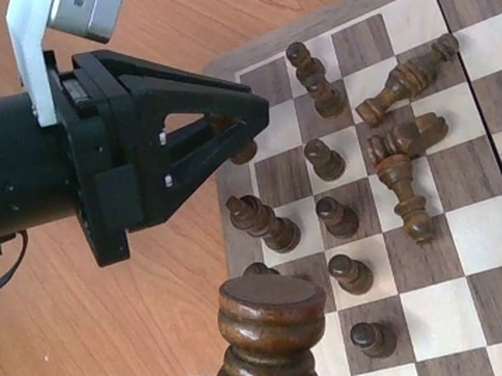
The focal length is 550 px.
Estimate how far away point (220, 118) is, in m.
0.279
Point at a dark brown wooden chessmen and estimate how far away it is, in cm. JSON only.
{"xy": [412, 76], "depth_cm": 26.3}
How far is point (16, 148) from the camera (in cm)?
21.0
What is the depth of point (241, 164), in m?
0.311
